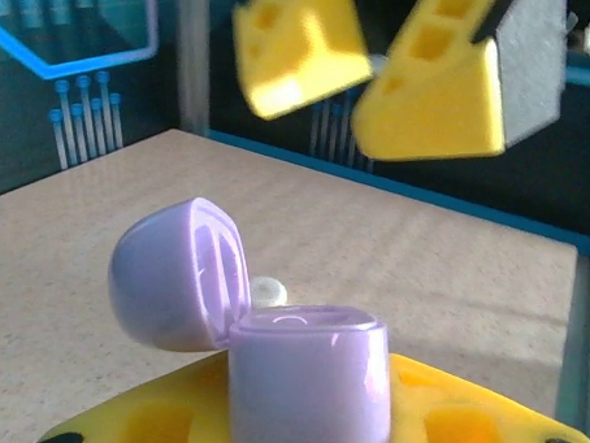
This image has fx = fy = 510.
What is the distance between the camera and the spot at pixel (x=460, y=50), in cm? ~11.7 centimeters
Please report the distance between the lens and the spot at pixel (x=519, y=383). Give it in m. ~0.452 meters
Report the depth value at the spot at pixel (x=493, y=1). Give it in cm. ~11.7 centimeters
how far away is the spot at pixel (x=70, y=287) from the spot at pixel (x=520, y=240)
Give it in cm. ~55.3 centimeters
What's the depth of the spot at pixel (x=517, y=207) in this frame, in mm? ~742 millimeters
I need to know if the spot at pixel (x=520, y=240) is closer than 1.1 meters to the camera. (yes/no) yes
